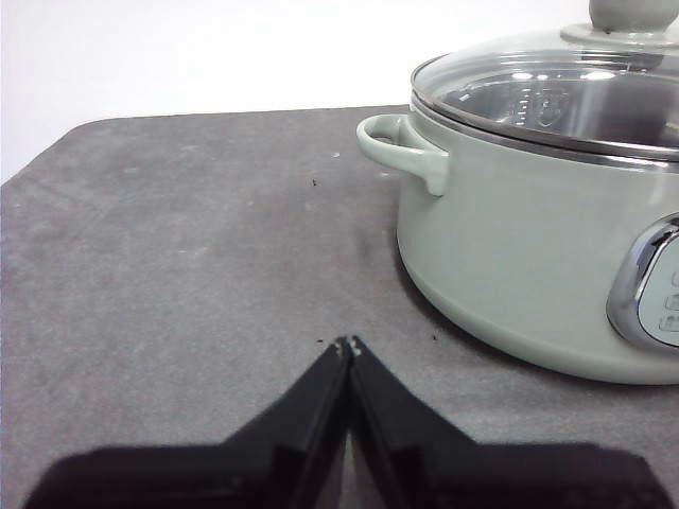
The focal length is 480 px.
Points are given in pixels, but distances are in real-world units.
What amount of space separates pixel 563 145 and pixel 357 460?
0.526 feet

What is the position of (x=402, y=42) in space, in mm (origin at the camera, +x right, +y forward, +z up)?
(81, 712, 313)

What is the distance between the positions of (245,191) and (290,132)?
187 mm

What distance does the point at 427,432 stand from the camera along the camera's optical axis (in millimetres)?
82

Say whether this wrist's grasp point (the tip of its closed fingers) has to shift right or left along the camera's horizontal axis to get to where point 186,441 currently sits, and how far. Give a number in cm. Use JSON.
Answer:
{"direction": "left", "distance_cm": 8.4}

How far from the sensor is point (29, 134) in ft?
2.415

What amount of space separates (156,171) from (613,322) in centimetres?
48.9

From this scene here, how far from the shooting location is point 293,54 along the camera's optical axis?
2.325 feet

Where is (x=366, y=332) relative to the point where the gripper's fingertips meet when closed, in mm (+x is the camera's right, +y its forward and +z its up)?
(13, 183, -24)

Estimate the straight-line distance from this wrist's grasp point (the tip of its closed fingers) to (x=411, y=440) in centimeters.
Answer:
5.5

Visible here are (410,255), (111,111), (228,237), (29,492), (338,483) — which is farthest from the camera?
(111,111)

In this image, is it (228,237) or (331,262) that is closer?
(331,262)

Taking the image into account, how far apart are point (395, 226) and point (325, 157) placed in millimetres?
184

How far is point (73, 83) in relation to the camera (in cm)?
70.5

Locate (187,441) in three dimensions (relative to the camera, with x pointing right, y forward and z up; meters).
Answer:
(-0.083, 0.251, -0.097)

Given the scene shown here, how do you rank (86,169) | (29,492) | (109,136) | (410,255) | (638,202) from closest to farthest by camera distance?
1. (638,202)
2. (29,492)
3. (410,255)
4. (86,169)
5. (109,136)

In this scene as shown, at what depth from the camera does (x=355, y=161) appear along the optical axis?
55.8cm

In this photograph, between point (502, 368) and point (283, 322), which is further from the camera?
point (283, 322)

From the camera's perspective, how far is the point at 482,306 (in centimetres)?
27.0

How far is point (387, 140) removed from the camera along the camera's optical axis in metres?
0.314

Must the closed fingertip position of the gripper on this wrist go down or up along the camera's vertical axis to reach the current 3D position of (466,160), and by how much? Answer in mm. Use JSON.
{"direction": "up", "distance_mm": 74}

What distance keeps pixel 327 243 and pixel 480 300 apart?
0.172 meters

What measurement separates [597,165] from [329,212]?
28.2 cm

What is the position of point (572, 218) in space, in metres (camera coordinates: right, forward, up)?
(0.101, 0.217, 0.016)

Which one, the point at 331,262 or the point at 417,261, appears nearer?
the point at 417,261

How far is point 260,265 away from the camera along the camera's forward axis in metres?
0.384

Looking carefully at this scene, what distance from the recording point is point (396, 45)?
2.340 feet
